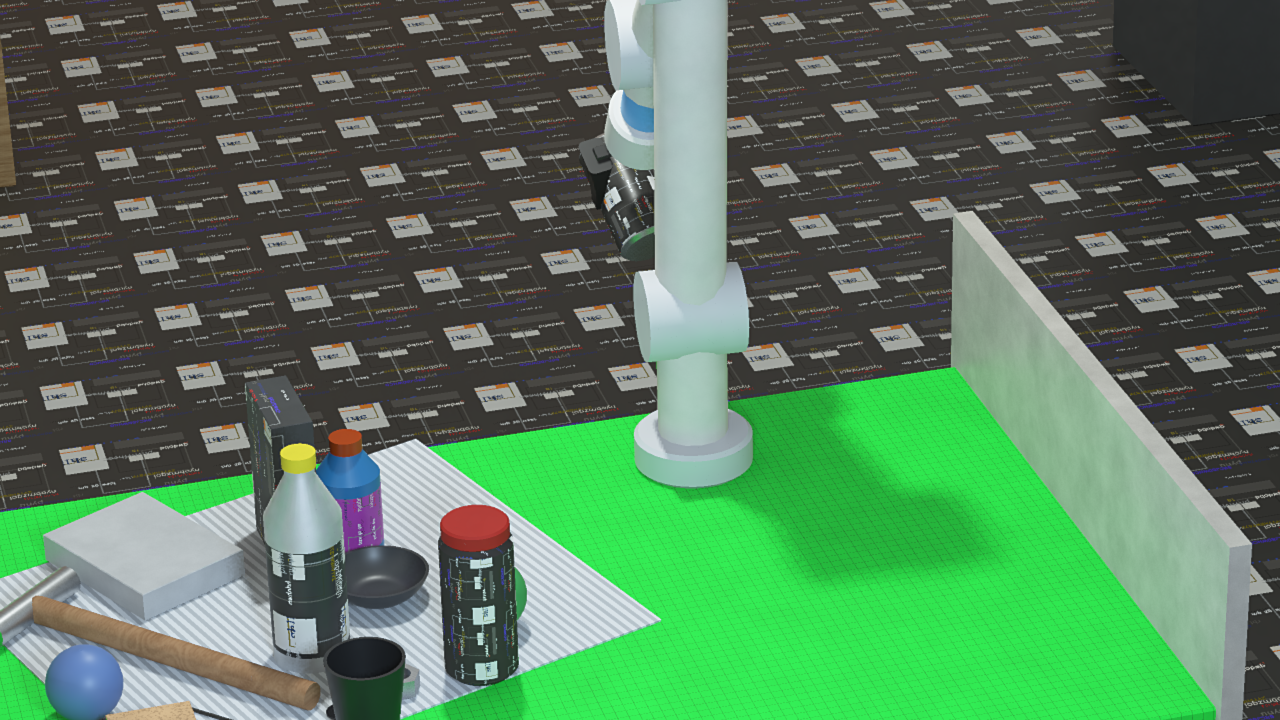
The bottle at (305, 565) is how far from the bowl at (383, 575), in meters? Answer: 0.19
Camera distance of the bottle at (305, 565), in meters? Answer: 3.37
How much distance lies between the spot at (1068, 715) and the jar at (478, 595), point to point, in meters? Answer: 0.51
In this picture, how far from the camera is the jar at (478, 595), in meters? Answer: 3.34
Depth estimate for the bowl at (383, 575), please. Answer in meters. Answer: 3.55
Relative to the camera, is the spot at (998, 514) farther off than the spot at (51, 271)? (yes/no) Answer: no
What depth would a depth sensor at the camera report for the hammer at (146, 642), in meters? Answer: 3.43
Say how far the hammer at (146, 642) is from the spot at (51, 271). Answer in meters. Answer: 2.38
